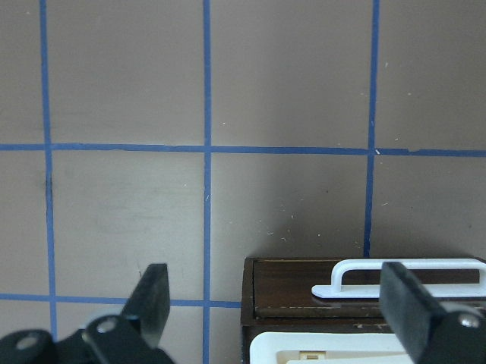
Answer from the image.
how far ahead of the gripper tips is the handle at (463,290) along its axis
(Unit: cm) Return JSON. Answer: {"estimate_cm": 20.6}
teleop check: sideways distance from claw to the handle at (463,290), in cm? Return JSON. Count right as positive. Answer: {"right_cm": 21.5}
